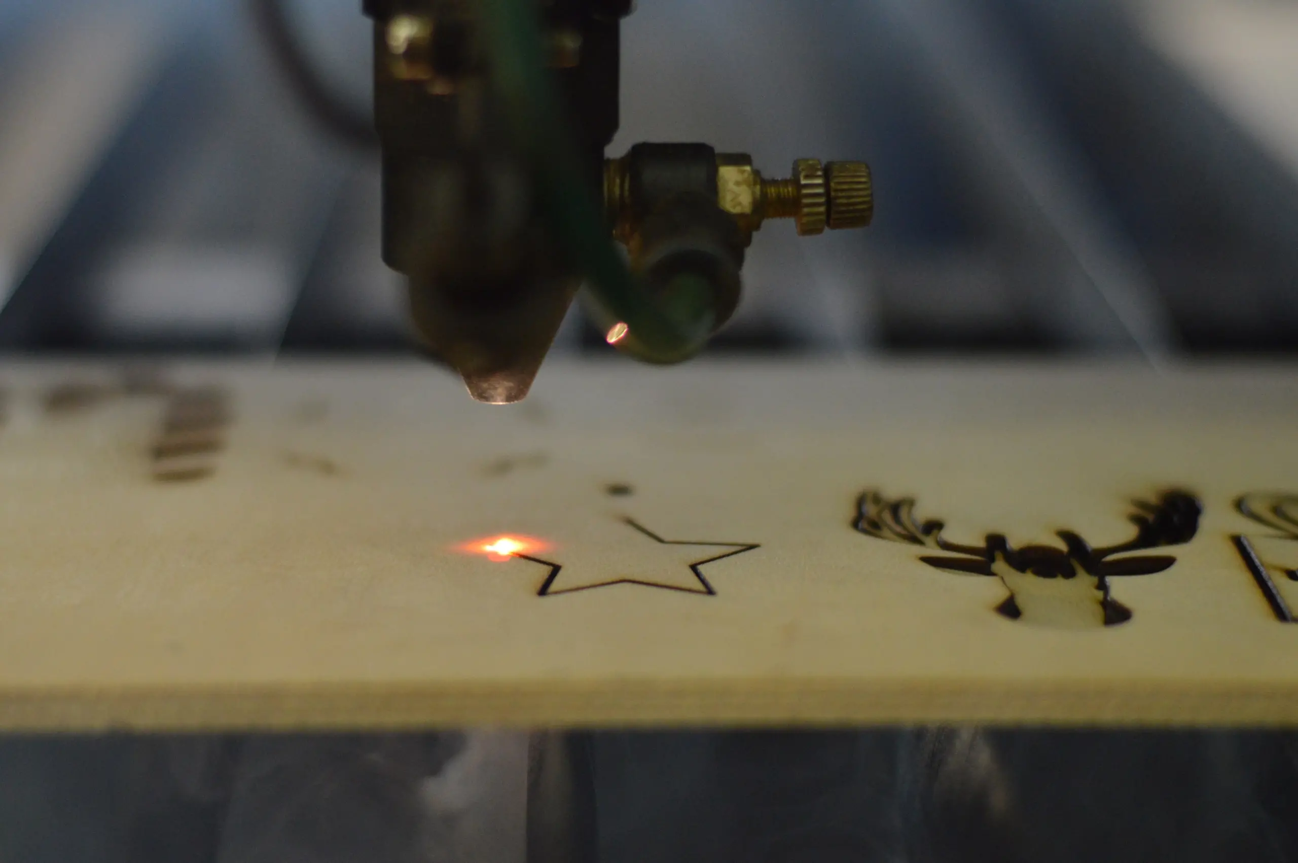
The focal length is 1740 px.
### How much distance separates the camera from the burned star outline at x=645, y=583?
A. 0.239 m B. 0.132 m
A

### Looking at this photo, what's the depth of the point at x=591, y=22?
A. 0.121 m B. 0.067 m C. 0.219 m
C

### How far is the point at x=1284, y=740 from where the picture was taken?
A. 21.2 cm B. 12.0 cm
A

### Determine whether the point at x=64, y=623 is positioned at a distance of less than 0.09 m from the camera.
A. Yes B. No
B

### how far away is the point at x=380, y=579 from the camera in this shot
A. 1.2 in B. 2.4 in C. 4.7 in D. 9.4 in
D

